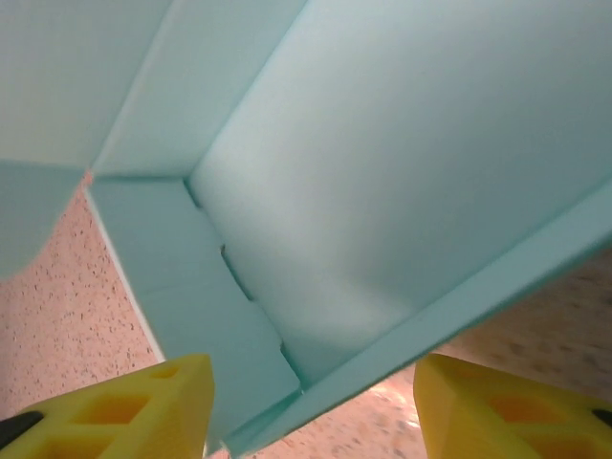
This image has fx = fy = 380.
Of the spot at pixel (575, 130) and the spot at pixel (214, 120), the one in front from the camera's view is the spot at pixel (575, 130).
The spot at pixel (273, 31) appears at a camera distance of 12.5 cm.
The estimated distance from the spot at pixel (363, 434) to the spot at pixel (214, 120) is 12.3 cm.
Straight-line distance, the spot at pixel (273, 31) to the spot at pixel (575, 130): 9.4 cm.
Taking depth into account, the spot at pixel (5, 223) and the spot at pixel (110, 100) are 5.1 cm apart.
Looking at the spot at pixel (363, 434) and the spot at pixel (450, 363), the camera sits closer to the spot at pixel (450, 363).
